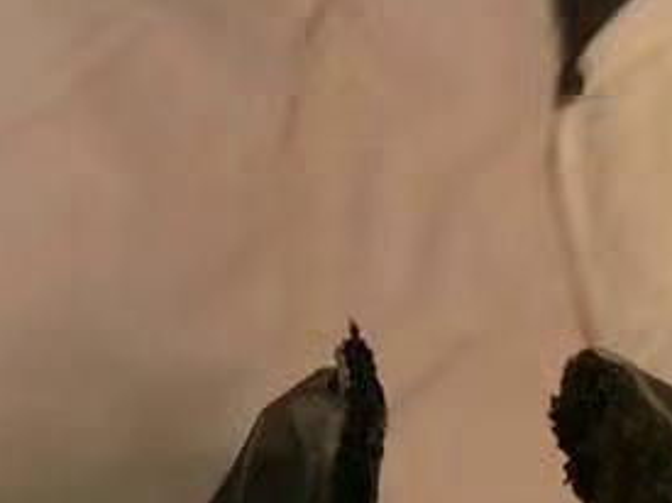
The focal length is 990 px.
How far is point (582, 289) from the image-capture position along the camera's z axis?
1.202 ft

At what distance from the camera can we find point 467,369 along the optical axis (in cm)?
35.3

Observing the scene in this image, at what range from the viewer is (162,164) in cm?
26.5

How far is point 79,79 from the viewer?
25.3 cm

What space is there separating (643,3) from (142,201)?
0.761ft

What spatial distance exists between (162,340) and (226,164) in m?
0.057

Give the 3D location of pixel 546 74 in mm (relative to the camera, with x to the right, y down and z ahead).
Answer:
(86, -72, 400)

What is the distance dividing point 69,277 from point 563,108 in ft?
0.743

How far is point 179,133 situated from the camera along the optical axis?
27.2 centimetres

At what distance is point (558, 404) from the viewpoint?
0.134 metres

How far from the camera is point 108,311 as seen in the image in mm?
246

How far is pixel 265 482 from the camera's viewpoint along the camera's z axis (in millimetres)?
84

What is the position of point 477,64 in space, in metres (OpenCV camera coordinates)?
(0.058, -0.075, 0.399)

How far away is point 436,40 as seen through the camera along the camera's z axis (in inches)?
15.83

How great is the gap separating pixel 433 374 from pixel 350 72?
12.6cm

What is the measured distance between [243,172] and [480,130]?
0.415 feet

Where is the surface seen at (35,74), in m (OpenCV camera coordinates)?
(-0.073, -0.043, 0.246)

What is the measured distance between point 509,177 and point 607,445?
28.8 centimetres
